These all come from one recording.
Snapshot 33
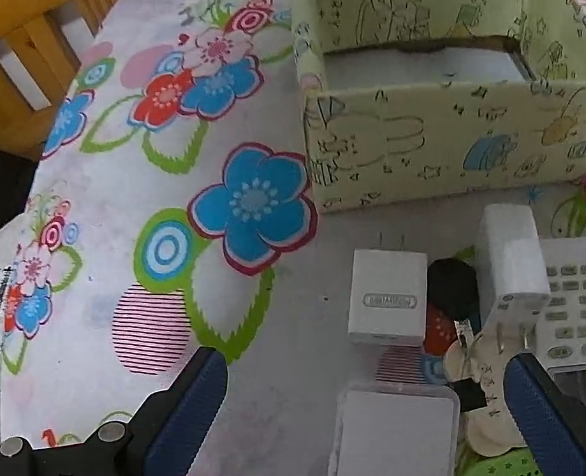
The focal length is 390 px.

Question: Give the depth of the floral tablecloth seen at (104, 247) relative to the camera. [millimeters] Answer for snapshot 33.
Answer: 257 millimetres.

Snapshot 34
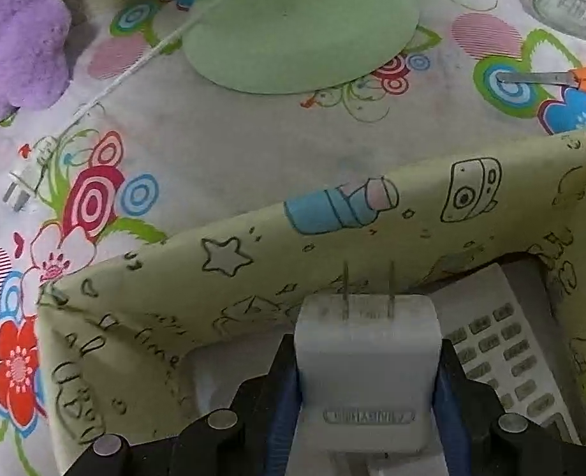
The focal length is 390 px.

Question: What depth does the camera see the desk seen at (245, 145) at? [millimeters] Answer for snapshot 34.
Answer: 222 millimetres.

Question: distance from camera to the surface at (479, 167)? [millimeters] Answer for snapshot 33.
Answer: 200 millimetres.

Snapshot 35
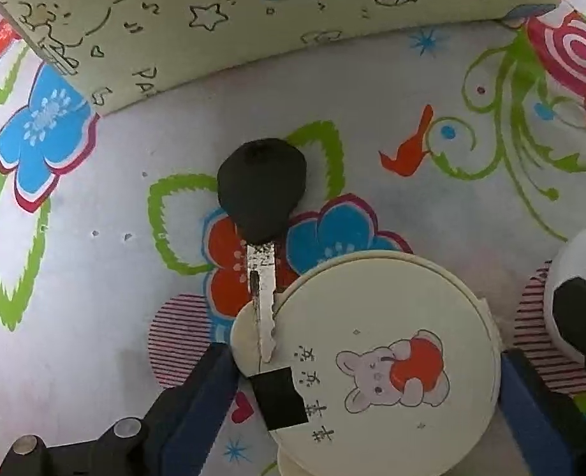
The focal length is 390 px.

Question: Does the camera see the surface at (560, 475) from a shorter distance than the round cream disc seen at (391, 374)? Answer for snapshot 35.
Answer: Yes.

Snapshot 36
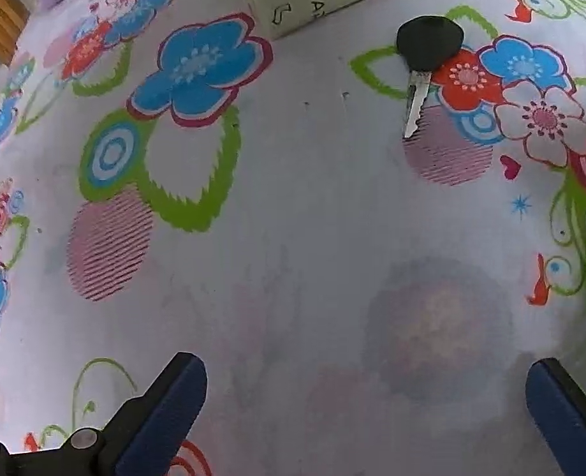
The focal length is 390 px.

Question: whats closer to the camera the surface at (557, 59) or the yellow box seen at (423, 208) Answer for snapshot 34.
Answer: The yellow box seen at (423, 208).

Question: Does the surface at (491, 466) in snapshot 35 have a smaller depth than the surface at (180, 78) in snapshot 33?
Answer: Yes.

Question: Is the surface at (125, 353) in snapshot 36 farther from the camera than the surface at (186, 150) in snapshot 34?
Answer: No.

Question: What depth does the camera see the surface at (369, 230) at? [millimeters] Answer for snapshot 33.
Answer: 232 millimetres.

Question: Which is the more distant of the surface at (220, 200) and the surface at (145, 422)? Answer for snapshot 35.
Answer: The surface at (220, 200).

